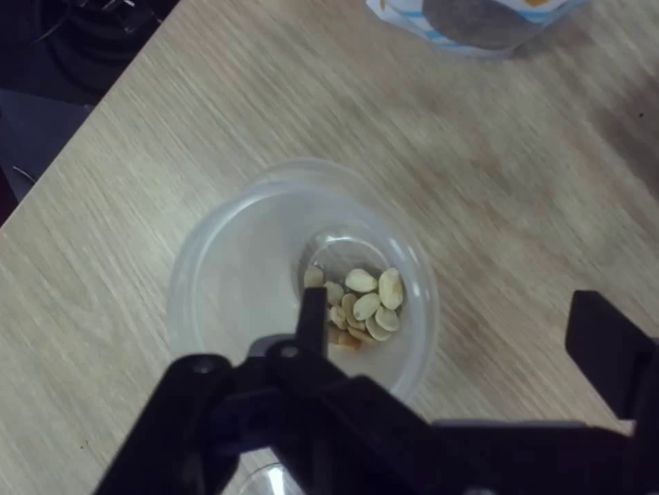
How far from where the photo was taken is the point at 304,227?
8.31 inches

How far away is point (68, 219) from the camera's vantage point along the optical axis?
0.905ft

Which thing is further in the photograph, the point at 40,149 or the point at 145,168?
the point at 40,149

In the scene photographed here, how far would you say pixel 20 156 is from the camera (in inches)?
23.64

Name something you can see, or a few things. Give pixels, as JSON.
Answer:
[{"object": "clear see-through cup", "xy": [243, 276]}]

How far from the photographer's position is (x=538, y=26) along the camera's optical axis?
156 mm

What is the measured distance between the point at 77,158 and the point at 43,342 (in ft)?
0.351

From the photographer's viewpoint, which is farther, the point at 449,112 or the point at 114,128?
the point at 114,128

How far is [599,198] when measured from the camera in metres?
0.189

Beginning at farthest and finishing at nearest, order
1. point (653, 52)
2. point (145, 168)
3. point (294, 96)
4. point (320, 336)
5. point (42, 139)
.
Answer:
point (42, 139)
point (145, 168)
point (294, 96)
point (653, 52)
point (320, 336)

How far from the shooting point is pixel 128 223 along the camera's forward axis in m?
0.263

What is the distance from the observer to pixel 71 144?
0.883 feet

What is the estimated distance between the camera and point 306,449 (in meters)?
0.105

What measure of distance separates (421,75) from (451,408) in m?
0.144

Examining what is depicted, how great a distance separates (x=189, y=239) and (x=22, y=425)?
0.167m

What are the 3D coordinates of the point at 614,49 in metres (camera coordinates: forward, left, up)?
(0.181, -0.106, 0.074)

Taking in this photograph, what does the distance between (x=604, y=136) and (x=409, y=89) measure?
0.078 meters

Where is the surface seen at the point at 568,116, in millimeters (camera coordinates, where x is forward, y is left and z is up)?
(189, -92, 50)
